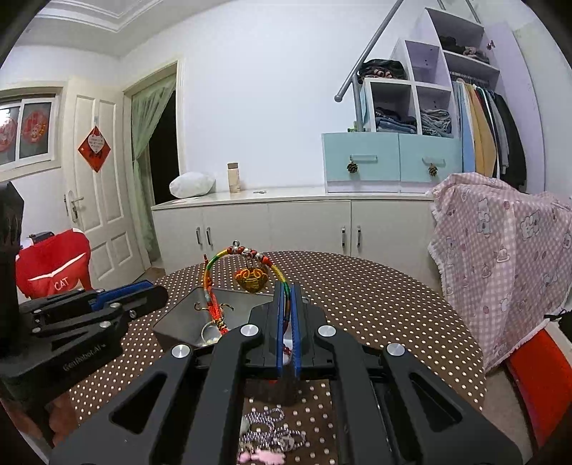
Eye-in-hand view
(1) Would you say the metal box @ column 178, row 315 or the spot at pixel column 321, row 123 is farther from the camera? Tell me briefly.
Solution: I think the spot at pixel column 321, row 123.
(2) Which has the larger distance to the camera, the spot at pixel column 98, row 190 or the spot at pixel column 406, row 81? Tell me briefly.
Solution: The spot at pixel column 98, row 190 is farther.
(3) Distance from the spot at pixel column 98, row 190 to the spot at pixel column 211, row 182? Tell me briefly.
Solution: Best guess: 1096 mm.
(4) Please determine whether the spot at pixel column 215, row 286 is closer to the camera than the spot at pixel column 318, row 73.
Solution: yes
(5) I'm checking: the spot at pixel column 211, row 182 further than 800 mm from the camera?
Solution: yes
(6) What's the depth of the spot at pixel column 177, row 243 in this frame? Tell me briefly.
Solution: 1204 mm from the camera.
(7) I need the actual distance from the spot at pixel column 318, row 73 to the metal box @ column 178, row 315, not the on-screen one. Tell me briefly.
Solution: About 1535 mm apart.
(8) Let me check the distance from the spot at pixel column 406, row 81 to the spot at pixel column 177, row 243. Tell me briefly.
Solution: Just about 1547 mm.
